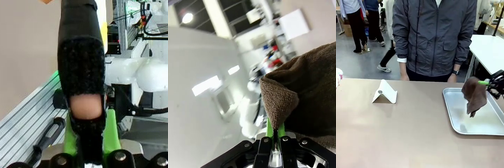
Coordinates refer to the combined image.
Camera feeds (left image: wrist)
Query: Estimate depth: the spot at pixel <30, 71>.
Result: 0.60 meters
Query: Determine whether the spot at pixel <65, 110> is positioned at a distance of less than 0.53 meters from the camera. True or false?
Result: false
Query: how far apart the spot at pixel <50, 75> and the spot at pixel <65, 110>
Result: 0.43 meters
Query: Who's closer to the camera, the spot at pixel <50, 75> or the spot at pixel <50, 140>?
Result: the spot at pixel <50, 75>
Query: Can you tell how far the spot at pixel <125, 24> is from the camera?
Result: 2.19 meters
